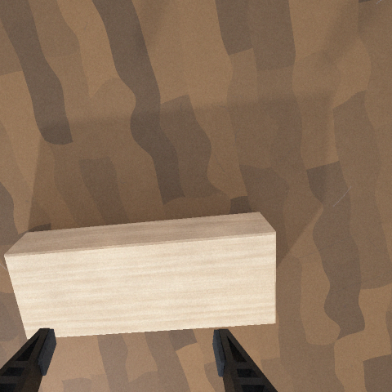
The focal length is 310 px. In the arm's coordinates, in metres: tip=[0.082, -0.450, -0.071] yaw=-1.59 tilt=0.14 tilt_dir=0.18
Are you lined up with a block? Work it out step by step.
Block: pixel (146, 276)
Spot straight below the gripper: (138, 301)
Error right in the image ≈ 0.005 m
Error up in the image ≈ 0.015 m
Image right, in the arm's axes = (cos(yaw), sin(yaw)) = (cos(-1.59), sin(-1.59)) = (-0.019, -1.000)
Image up, in the arm's axes = (-sin(yaw), cos(yaw)) = (1.000, -0.019)
Move = error right · image right + error up · image up = 0.005 · (-0.019, -1.000) + 0.015 · (1.000, -0.019) = (0.015, -0.005) m
New position = tip + move = (0.082, -0.450) + (0.015, -0.005) = (0.097, -0.455) m
Length of the move = √(0.015² + (-0.005)²) = 0.016 m
Lined up (within 0.02 m)? 0.016 < 0.02, so yes
